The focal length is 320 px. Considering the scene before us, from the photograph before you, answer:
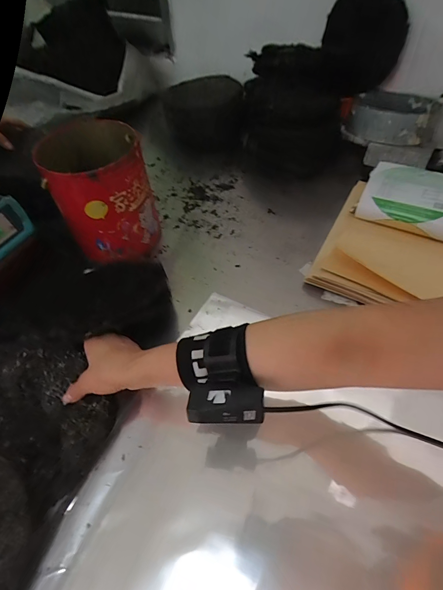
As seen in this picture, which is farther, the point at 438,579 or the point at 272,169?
the point at 272,169

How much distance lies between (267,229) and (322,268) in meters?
0.156

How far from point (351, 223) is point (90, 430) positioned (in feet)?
1.793

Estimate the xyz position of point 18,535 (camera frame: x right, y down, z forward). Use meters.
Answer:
(-0.199, 0.236, 0.315)

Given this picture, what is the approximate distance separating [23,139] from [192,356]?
675 millimetres

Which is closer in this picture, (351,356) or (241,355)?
(351,356)

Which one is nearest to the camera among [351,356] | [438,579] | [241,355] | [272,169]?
[351,356]

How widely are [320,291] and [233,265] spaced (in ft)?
0.515

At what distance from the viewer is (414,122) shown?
61.7 centimetres

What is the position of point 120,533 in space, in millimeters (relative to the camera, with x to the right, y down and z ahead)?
(-105, 248, 335)

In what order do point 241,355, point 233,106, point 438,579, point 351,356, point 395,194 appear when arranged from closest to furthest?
point 351,356 < point 241,355 < point 438,579 < point 395,194 < point 233,106

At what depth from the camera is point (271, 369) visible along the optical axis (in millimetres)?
310

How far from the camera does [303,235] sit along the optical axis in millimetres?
613

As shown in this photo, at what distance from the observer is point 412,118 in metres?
0.608

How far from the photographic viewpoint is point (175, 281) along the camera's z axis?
0.564m

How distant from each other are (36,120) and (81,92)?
145mm

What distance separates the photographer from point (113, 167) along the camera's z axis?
0.466 m

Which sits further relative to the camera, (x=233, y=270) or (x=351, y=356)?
(x=233, y=270)

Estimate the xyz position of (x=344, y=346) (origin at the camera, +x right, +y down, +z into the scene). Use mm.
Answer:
(108, 46, 284)

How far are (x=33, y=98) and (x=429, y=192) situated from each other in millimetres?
968

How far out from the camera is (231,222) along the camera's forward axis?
649 mm

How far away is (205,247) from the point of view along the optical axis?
612 mm

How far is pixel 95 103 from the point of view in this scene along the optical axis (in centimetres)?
84.1
